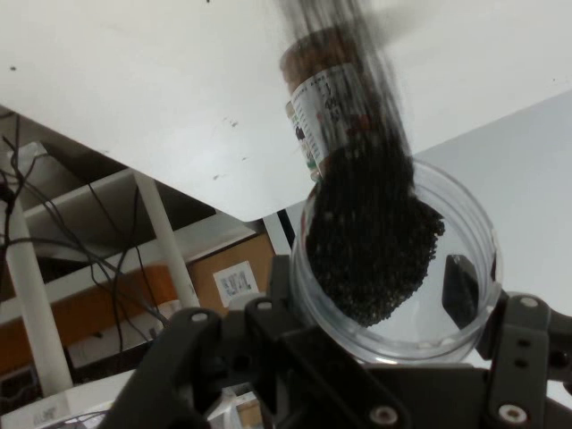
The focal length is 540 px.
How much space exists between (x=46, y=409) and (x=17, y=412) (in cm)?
3.6

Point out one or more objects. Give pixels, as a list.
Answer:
- spice jar (325, 98)
- granules (372, 242)

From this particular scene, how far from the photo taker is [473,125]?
0.82 metres

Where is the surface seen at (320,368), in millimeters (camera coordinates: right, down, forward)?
(7, 30, 106)

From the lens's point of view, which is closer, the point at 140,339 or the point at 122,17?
the point at 122,17

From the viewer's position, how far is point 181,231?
1274mm

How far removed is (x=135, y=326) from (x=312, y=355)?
1226 millimetres

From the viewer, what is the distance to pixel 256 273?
1.38 metres

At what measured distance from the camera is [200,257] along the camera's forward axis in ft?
4.60

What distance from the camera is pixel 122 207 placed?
4.695 feet

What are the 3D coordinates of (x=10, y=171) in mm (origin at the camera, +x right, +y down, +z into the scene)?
(-383, -59, 756)

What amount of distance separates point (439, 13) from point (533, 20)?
0.14 meters

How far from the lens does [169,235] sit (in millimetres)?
1228

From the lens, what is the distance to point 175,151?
50.8cm

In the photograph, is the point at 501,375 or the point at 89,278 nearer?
the point at 501,375

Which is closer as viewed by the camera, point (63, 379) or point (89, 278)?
point (63, 379)

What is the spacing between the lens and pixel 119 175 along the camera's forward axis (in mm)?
1309

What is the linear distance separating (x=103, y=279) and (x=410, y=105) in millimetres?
912
